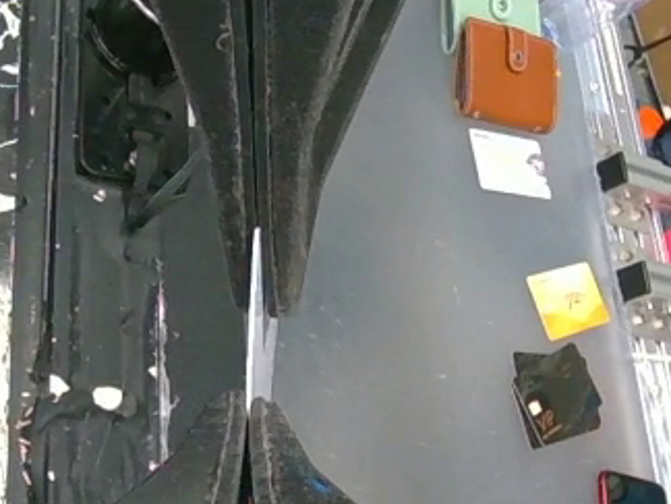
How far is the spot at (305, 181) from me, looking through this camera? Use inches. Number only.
5.7
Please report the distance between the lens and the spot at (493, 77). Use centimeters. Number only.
70.0
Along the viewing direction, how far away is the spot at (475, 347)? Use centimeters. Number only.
60.7
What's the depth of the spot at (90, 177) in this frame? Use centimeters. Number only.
46.7
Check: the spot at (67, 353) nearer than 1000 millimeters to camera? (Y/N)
Y.
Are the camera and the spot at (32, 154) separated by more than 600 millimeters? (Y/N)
N.
